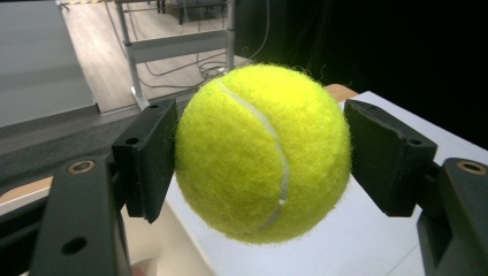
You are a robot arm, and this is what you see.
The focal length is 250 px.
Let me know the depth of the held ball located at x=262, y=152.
Roughly 8.0 centimetres from the viewpoint.

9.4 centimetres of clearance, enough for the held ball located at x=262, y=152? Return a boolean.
true

